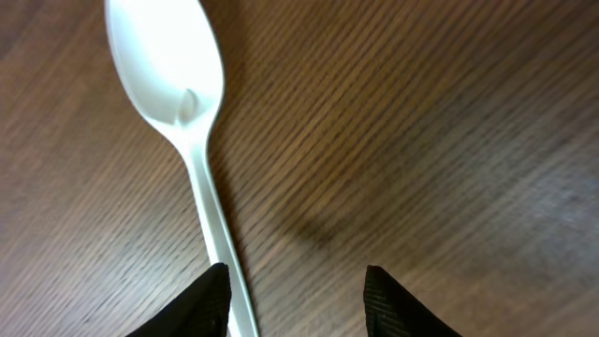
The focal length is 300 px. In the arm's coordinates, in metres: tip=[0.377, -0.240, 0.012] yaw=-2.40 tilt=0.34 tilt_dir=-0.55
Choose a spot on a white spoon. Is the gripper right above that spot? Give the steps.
White spoon: at (161, 36)
Going straight down, the gripper lands at: (302, 249)
Gap right in the image ≈ -0.053 m
Gap up in the image ≈ 0.081 m
Image right, in the arm's axes = (cos(yaw), sin(yaw)) = (cos(-2.40), sin(-2.40)) = (-0.737, -0.675)
Image up, in the arm's axes = (-sin(yaw), cos(yaw)) = (0.675, -0.737)
Move = gap right * image right + gap up * image up = -0.053 * (-0.737, -0.675) + 0.081 * (0.675, -0.737) = (0.094, -0.024) m
Goal = tip + move = (0.377, -0.240) + (0.094, -0.024) = (0.471, -0.264) m
Distance to move = sqrt(0.094^2 + (-0.024)^2) = 0.097 m
Lined up (within 0.02 m)? 0.097 >= 0.02, so no
